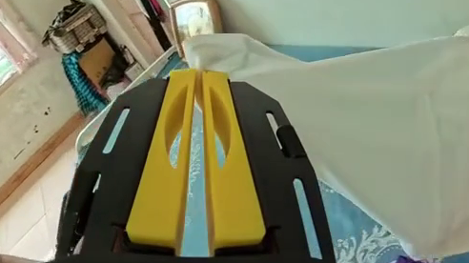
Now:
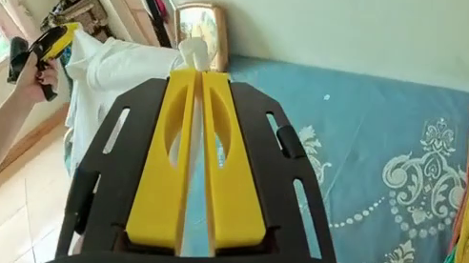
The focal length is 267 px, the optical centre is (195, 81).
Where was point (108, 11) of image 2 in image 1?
[106, 18]
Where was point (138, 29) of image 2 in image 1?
[137, 32]
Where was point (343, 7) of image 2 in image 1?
out of view
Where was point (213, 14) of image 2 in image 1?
[206, 7]
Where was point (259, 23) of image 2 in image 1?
[250, 10]
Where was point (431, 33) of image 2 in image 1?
out of view
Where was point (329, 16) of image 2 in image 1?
out of view
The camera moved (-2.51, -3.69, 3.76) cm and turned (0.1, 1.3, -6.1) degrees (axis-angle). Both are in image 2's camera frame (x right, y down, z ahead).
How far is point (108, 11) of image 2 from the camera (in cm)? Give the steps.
Same point in image 1: (106, 18)
Lens distortion: too large to triangulate
Estimated depth ≈ 252.2 cm
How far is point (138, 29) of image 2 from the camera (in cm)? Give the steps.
Same point in image 1: (137, 32)
Lens distortion: small
Corrected for the turn = (137, 32) rotated by (-0.1, -1.3, 6.1) degrees = (136, 26)
Disparity in y = 26 - 29 = -3 px, too small to triangulate
Estimated depth ≈ 244.1 cm
